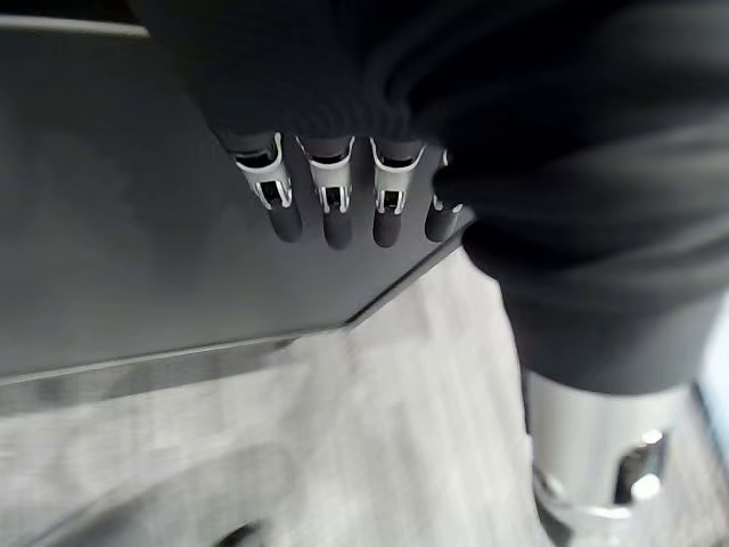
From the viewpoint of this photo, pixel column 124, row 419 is 524 millimeters away.
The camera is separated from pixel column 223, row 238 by 221 millimeters.
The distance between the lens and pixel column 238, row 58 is 69 millimeters.
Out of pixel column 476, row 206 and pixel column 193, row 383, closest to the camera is pixel column 476, row 206.
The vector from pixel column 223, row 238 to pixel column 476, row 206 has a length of 190 millimeters.
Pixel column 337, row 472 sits 613 millimeters from the camera.
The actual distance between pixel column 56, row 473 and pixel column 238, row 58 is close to 638 millimeters.
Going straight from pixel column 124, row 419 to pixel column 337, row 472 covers 340 millimeters.
